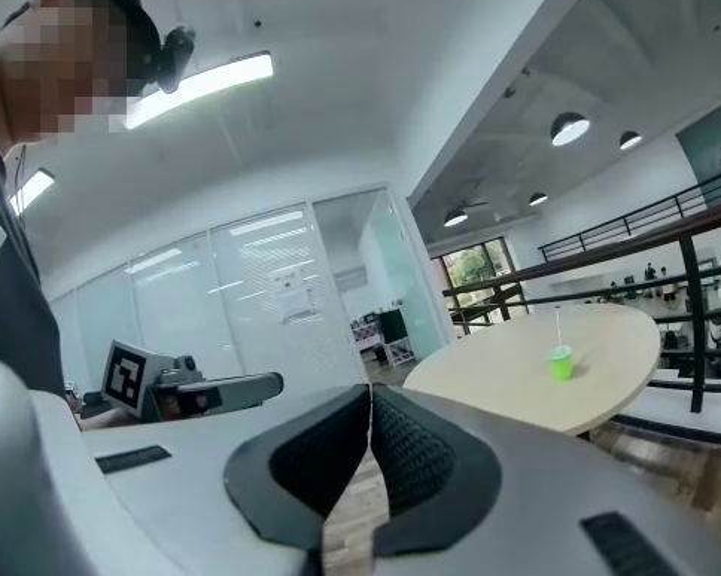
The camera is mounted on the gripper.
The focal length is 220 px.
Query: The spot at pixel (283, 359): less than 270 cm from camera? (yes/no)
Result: yes
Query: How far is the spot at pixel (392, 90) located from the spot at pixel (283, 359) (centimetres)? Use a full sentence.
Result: The actual distance between the spot at pixel (392, 90) and the spot at pixel (283, 359) is close to 295.5 cm.
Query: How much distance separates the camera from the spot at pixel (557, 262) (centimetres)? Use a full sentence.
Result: Measured from the camera, the spot at pixel (557, 262) is 103.2 cm away.
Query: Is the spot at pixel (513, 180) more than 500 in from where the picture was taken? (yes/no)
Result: no
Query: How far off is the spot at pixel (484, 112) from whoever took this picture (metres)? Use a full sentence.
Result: From the viewpoint of this photo, the spot at pixel (484, 112) is 1.170 m away.
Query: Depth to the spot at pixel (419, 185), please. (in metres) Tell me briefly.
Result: The depth of the spot at pixel (419, 185) is 2.137 m.
